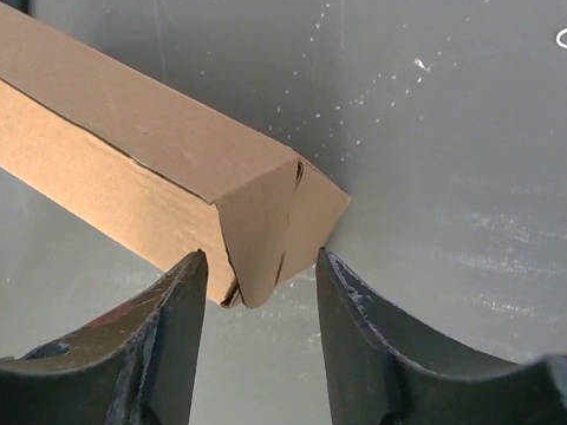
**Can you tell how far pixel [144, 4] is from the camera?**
382mm

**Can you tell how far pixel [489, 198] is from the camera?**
319mm

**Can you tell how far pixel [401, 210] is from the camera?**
333mm

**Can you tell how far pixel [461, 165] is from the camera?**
323mm

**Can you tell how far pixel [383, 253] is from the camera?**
336mm

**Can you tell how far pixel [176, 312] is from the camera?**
103mm

